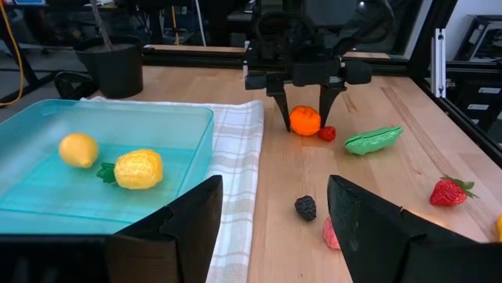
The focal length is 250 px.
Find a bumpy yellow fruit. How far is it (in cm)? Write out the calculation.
Pixel: (139, 168)
Edge pixels: (114, 169), (162, 169)
Apparent span = 162 - 114 = 48 px
Actual span ~ 5.2 cm
Depth = focal length * actual span / apparent span = 250 * 5.2 / 48 = 27.1 cm
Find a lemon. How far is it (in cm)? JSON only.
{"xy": [78, 149], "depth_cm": 31.7}
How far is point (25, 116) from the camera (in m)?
0.333
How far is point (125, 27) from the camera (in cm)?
268.4
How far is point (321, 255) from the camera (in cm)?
25.0
